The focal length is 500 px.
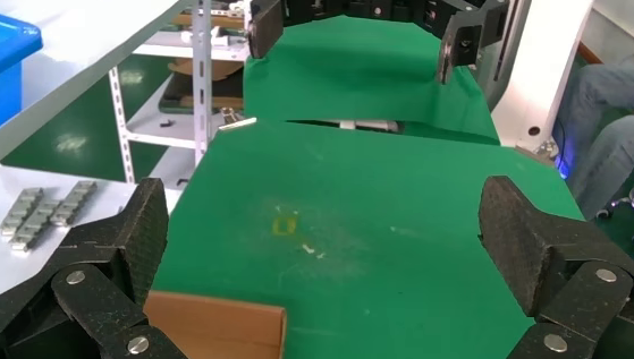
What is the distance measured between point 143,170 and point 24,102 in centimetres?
182.8

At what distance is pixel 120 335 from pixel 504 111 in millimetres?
2166

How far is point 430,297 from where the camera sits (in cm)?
62.5

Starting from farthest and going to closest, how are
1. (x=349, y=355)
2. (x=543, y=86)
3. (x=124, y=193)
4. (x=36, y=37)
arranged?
(x=543, y=86) > (x=124, y=193) > (x=349, y=355) > (x=36, y=37)

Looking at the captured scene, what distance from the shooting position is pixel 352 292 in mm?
620

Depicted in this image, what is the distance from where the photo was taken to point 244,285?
61.3 cm

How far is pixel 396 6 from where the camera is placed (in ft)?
1.059

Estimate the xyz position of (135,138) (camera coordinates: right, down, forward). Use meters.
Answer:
(-0.677, -0.153, 1.796)

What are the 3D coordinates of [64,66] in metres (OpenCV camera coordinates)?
(-0.228, -0.102, 0.426)

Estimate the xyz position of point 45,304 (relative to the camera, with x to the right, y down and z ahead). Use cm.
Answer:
(-5.8, 2.6, 10.2)

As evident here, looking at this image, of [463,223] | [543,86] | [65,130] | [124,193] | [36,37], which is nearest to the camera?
[36,37]

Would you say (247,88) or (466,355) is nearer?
(466,355)

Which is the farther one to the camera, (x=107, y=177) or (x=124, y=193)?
(x=107, y=177)

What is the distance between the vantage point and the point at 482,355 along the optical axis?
0.564 m

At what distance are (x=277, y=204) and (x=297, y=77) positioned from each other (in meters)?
0.778

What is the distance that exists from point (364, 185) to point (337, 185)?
0.146ft

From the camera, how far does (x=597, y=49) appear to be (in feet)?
12.425

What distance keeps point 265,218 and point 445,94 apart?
885 millimetres

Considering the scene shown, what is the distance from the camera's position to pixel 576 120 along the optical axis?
2199mm

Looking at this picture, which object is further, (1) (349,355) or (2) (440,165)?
(2) (440,165)

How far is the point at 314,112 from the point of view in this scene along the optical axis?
1.500 meters

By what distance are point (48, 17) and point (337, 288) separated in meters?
0.453

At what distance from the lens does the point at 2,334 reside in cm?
9.0
